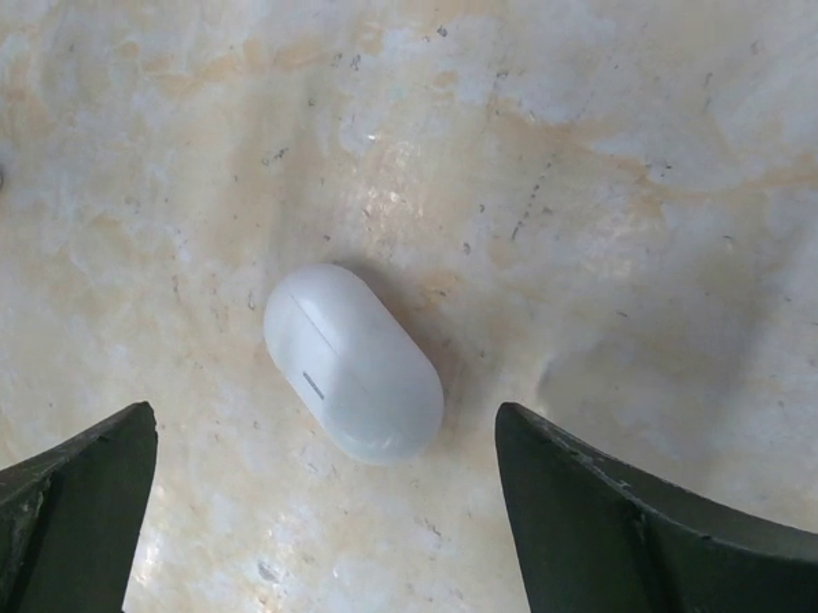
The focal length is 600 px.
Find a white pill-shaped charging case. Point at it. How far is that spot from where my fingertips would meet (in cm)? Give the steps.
Where the fingertips would meet: at (326, 415), depth ≈ 14.9 cm
White pill-shaped charging case: at (360, 373), depth ≈ 17.0 cm
Ahead = object depth - fingertip depth = 17.0 - 14.9 = 2.1 cm
Right of the fingertips ≈ 0.9 cm
Down from the fingertips ≈ -0.9 cm
Distance = √(ahead² + right² + down²) = √(2.1² + 0.9² + (-0.9)²) = 2.5 cm
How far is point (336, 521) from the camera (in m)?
0.210
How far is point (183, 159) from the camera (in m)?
0.225
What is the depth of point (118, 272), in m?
0.254
